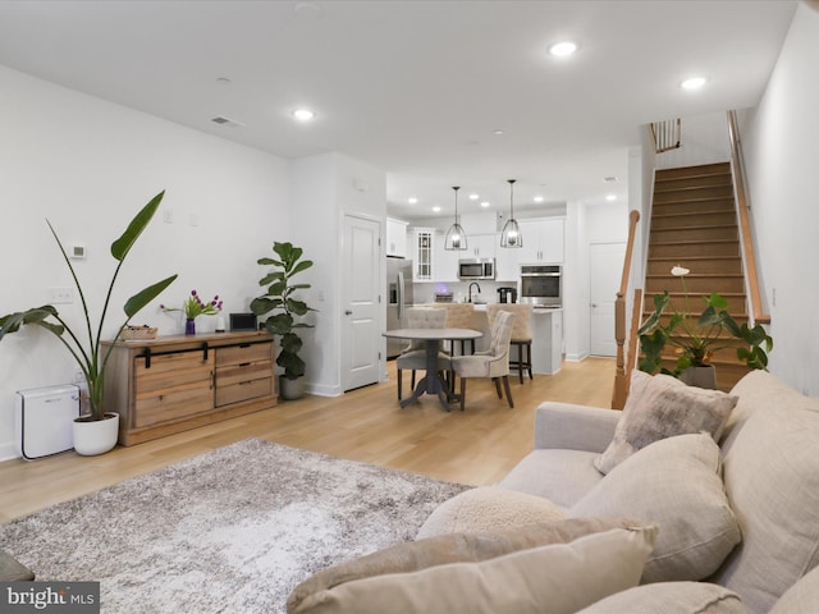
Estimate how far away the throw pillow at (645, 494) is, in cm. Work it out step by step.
Edge pixels: (570, 509), (740, 540)
Real size ~ 30.8 cm
Apparent size = sqrt((740 - 570)**2 + (540 - 509)**2) = 173 px
Focal length ~ 480 px
Depth = focal length * real size / apparent size = 480 * 30.8 / 173 = 85.5 cm
